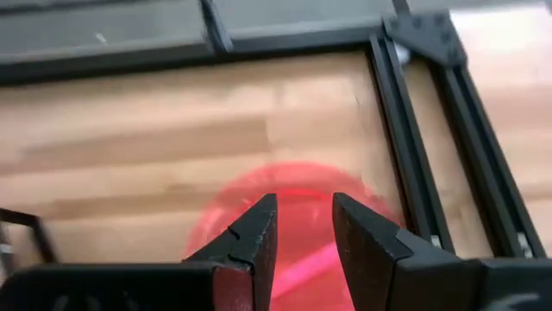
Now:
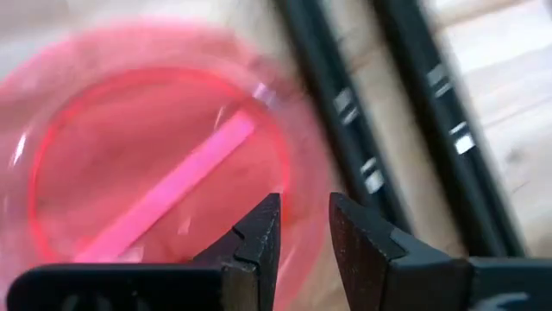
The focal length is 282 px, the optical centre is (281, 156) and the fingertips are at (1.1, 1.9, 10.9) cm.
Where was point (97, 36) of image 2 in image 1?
[277, 166]
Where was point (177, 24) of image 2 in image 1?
[326, 165]
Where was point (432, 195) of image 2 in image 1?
out of view
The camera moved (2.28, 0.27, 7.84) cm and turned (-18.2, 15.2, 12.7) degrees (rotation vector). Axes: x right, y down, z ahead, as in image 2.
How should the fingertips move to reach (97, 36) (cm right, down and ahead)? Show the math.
In image 1: (277, 166)
Lens distortion: small
Corrected for the turn = (277, 166) rotated by (18.2, -15.2, -12.7) degrees = (190, 83)
Disparity in x = 190 - 97 = 93 px
Pixels from centre = 190 - 281 = -91 px
Depth = (focal length * move right - pixels from centre * move ahead) / disparity = (282 * 2.28 - (-91) * 7.84) / 93 = (642.96 - (-713.44)) / 93 = 1356.4 / 93 = 14.6 cm
Right of the camera: about -9.7 cm
Down from the camera: about -6.3 cm
From the fingertips = (right, down, depth) - fingertips = (-9.7, -6.3, 14.6) - (1.1, 1.9, 10.9) = (-10.8, -8.2, 3.7) cm
Between the fingers? no
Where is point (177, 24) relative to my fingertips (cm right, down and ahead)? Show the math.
In image 1: (326, 165)
Lens distortion: small
Corrected for the turn = (326, 165) rotated by (18.2, -15.2, -12.7) degrees = (242, 71)
Disparity in x = 242 - 177 = 65 px
Pixels from centre = 242 - 281 = -39 px
Depth = (focal length * move right - pixels from centre * move ahead) / disparity = (282 * 2.28 - (-39) * 7.84) / 65 = (642.96 - (-305.76)) / 65 = 948.72 / 65 = 14.6 cm
Right of the camera = (x - centre x) * depth / focal length = (177 - 281) * 14.6 / 282 = -5.4 cm
Down from the camera = (y - centre y) * depth / focal length = (24 - 156) * 14.6 / 282 = -6.8 cm
From the fingertips = (right, down, depth) - fingertips = (-5.4, -6.8, 14.6) - (1.1, 1.9, 10.9) = (-6.5, -8.7, 3.7) cm
Between the fingers? no
